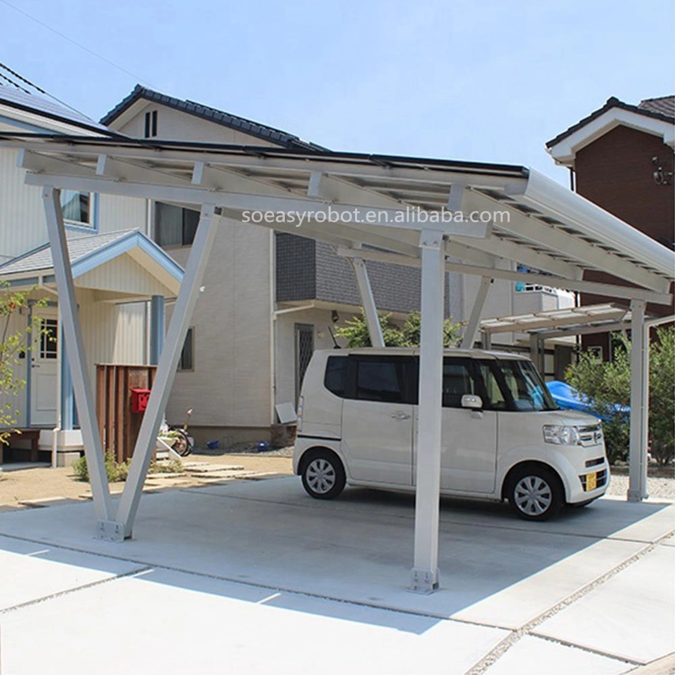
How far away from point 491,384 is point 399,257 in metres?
2.21

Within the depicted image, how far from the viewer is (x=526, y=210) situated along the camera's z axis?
22.0 feet

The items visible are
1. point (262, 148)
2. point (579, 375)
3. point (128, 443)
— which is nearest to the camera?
point (262, 148)

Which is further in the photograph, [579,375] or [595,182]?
[595,182]

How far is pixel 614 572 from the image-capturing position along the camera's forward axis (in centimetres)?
648

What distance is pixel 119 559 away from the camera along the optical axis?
21.6 feet

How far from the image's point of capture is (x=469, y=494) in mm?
8688

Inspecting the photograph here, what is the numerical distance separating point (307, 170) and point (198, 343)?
1296cm

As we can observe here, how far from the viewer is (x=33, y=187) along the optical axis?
47.6ft

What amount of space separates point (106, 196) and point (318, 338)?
227 inches

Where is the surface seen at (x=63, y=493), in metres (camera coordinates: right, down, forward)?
(-3.48, 1.98, 10.32)

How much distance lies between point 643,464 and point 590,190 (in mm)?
10909

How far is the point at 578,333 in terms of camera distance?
17938mm

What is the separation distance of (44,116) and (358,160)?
9.79 m

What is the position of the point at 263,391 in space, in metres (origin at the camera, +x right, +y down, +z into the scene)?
(-1.62, 1.17, 17.75)

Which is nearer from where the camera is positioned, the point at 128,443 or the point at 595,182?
the point at 128,443

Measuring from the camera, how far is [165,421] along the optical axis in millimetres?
18125

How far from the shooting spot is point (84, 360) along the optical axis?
7559mm

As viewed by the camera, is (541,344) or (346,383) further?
(541,344)

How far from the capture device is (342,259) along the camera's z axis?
18.4 meters

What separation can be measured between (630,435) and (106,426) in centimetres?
744

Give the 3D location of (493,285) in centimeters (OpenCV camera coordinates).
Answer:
(480, -159, 2503)

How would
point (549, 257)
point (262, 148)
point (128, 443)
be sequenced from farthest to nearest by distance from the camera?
point (128, 443)
point (549, 257)
point (262, 148)
